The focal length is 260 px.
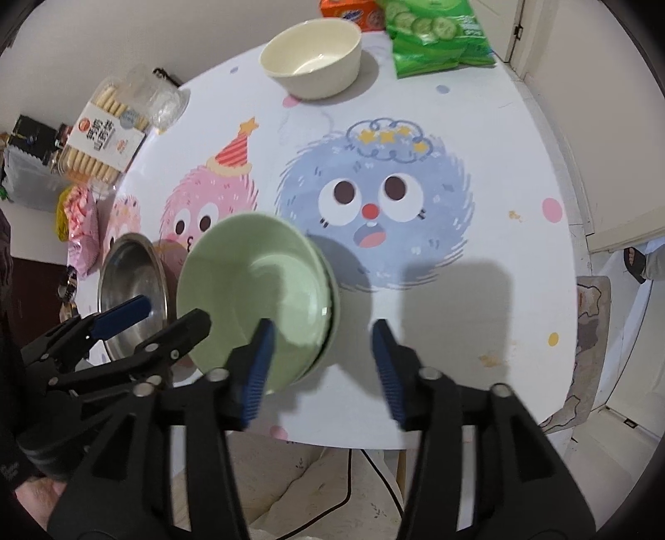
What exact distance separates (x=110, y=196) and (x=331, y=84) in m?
0.470

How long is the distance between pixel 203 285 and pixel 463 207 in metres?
0.223

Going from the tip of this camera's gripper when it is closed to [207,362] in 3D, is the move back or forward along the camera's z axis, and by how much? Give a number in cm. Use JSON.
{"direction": "forward", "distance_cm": 3.3}

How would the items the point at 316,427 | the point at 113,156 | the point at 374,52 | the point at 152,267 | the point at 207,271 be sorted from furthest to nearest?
the point at 113,156, the point at 152,267, the point at 374,52, the point at 316,427, the point at 207,271

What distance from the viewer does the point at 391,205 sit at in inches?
8.32

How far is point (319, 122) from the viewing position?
244 mm

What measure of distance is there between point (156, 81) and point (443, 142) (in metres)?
0.415

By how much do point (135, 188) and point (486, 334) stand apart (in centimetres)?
52.0

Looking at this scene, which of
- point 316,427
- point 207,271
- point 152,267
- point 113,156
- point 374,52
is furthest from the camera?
point 113,156

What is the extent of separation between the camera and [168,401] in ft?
0.217

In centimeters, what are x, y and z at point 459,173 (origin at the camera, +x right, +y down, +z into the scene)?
(12.3, -7.8, 19.5)

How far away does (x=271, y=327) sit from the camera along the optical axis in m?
0.111

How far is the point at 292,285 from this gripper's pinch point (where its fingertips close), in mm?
78

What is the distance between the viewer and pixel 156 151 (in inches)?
13.22

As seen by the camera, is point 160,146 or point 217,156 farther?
point 160,146

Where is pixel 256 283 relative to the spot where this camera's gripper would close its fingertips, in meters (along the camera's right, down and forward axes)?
(-0.055, -0.017, 0.079)

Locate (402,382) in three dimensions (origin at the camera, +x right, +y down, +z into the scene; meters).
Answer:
(0.027, 0.040, 0.075)

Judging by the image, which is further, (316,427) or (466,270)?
(316,427)

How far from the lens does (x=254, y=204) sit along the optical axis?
0.832ft

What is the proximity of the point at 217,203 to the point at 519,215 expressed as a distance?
31.0 cm

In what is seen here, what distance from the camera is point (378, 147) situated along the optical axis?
0.725 feet

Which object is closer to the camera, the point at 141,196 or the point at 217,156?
the point at 217,156

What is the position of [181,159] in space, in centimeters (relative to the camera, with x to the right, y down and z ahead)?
(-20.0, -14.5, 30.6)

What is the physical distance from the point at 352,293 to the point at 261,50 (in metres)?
0.394

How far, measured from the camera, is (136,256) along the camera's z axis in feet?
0.888

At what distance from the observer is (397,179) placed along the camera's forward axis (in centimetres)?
21.2

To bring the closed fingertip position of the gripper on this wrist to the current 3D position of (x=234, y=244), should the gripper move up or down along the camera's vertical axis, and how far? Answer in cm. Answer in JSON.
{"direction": "up", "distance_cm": 4.9}
